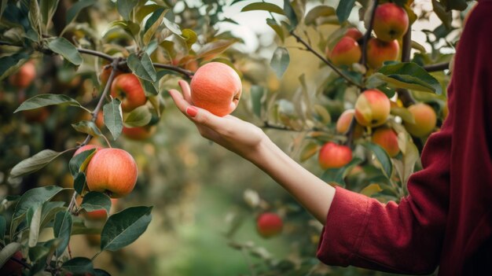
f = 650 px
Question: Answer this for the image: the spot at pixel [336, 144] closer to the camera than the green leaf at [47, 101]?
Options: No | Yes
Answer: No

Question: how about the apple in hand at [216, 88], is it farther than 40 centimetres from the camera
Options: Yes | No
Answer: Yes

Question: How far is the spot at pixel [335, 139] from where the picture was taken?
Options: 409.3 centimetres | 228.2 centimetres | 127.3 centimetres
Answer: 127.3 centimetres

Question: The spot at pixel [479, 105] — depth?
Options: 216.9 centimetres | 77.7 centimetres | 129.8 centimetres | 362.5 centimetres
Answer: 77.7 centimetres

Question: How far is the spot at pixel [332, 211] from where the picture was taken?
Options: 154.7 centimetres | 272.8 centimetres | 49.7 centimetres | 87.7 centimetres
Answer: 87.7 centimetres

